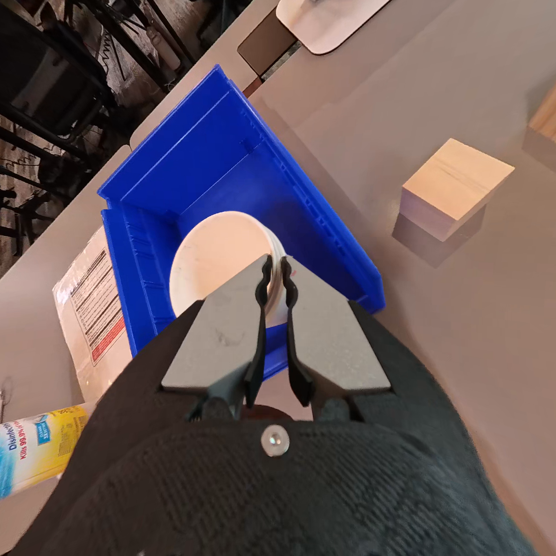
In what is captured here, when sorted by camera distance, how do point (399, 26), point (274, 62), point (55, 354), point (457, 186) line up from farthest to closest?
point (55, 354)
point (274, 62)
point (399, 26)
point (457, 186)

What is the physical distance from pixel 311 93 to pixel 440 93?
15.4 centimetres

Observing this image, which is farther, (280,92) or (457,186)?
(280,92)

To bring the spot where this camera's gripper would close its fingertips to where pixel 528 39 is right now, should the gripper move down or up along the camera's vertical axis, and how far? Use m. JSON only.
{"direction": "up", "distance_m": 0.213}

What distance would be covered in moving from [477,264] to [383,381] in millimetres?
206

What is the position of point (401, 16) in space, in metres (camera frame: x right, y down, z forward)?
(0.149, -0.317, 0.282)

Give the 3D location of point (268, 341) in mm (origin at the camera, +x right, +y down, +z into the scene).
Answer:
(-10, 72, 266)

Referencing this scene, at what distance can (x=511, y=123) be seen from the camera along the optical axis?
0.704 ft

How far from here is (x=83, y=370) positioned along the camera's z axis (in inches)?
15.85

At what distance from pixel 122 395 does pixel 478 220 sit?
28.1 cm

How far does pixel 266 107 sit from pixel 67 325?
525mm

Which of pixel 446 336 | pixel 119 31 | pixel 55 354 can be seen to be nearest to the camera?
pixel 446 336

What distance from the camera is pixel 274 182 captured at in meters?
0.311

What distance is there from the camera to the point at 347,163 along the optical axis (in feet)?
0.902

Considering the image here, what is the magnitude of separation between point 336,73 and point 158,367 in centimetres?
39.4

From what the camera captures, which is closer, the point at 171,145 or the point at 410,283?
the point at 410,283

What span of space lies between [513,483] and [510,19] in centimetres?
41.7

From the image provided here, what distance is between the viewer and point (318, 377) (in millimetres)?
67

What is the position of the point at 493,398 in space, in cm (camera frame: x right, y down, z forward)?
(17.0, 9.5, 18.4)

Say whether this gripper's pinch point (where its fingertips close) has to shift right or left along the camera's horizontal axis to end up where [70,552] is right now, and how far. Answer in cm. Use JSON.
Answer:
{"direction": "left", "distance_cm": 3.2}

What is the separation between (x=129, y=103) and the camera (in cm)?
206.0

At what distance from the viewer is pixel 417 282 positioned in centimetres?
22.2

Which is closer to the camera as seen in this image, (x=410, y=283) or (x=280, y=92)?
(x=410, y=283)

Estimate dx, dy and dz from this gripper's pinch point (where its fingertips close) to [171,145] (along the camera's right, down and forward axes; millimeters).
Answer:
(-131, -150, 136)

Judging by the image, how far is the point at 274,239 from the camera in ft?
0.489

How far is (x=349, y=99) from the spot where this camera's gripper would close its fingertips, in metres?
0.265

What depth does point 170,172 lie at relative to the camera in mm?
314
